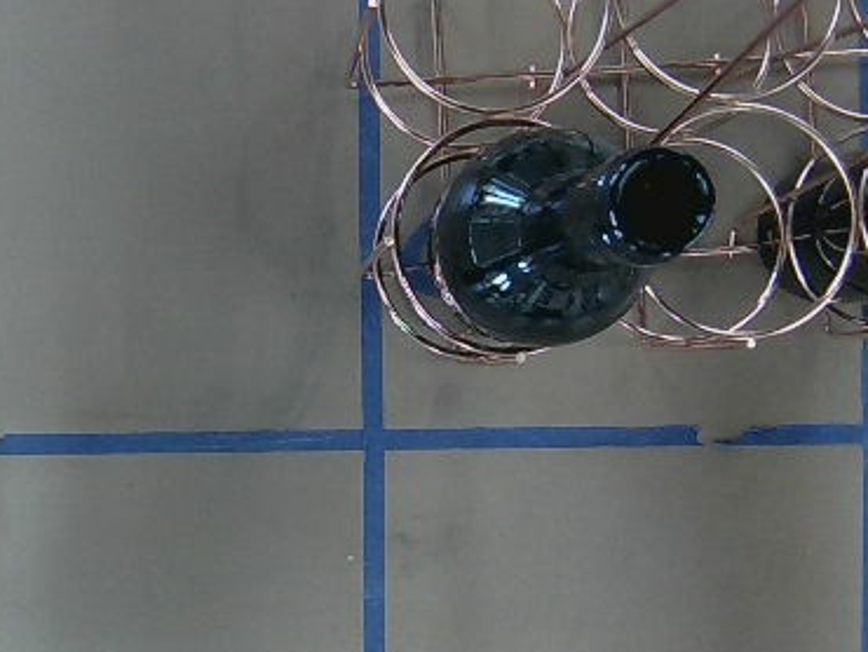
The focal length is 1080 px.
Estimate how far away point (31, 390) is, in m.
0.511
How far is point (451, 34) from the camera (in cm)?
51.0
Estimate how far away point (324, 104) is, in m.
0.510
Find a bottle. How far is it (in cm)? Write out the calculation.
Position in the image: (554, 228)
Edges: (486, 151), (636, 293)
Size in pixels = √((636 − 486)² + (293 − 151)²) = 207 px
Real size ≈ 6.6 cm
Depth = focal length × real size ÷ size in pixels = 1080 × 6.6 ÷ 207 = 34.4 cm
